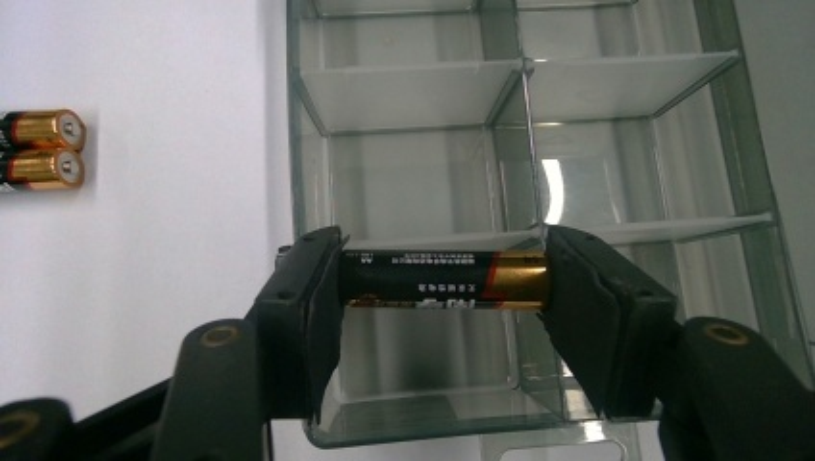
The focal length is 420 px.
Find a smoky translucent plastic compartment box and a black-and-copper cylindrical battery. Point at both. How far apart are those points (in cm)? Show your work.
Smoky translucent plastic compartment box: at (498, 116), depth: about 14.3 cm
Black-and-copper cylindrical battery: at (389, 279), depth: about 8.4 cm
Offset in the image plane: about 6.0 cm
Depth offset = 14.3 - 8.4 = 5.9 cm
Distance = sqrt(offset in the image plane^2 + depth offset^2) = sqrt(6.0^2 + 5.9^2) = 8.4 cm
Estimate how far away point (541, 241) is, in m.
0.099
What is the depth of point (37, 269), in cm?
14.6
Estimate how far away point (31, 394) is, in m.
0.139
